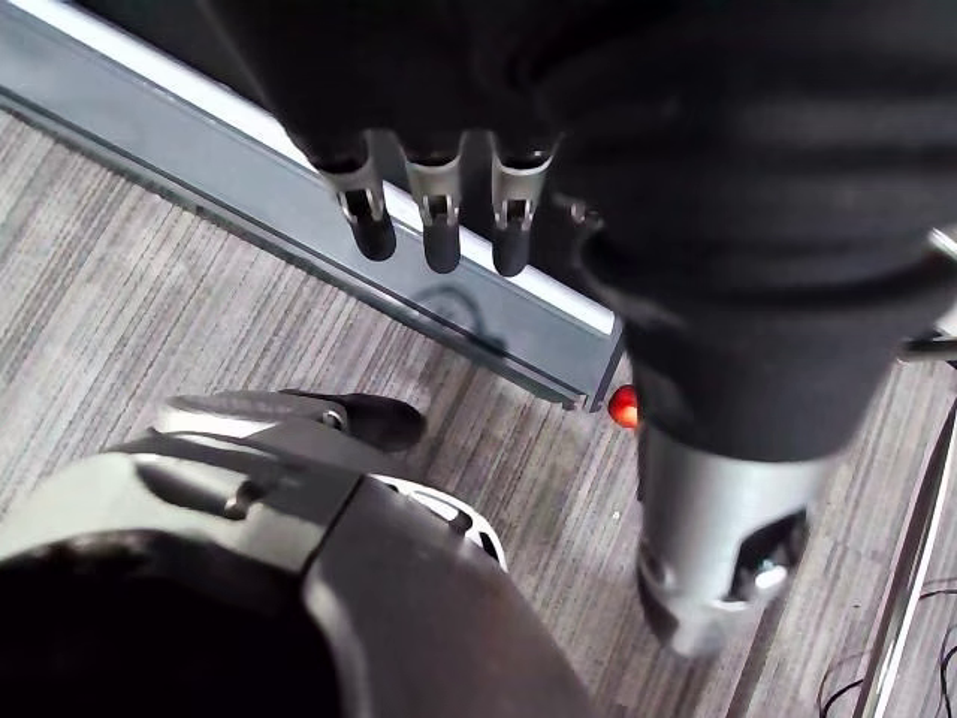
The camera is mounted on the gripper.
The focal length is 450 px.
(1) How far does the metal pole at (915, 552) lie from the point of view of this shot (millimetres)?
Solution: 533
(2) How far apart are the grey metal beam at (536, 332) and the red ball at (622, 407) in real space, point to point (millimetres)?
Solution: 207
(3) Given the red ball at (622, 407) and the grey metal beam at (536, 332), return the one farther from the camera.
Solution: red ball
